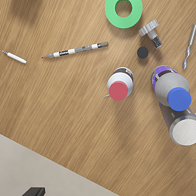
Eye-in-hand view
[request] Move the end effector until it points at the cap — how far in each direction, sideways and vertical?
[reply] Right by 29 millimeters and up by 75 millimeters
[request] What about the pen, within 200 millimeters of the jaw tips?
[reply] No
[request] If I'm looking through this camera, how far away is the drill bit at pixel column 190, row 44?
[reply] 357 millimeters
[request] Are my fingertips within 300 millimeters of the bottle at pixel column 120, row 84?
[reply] Yes
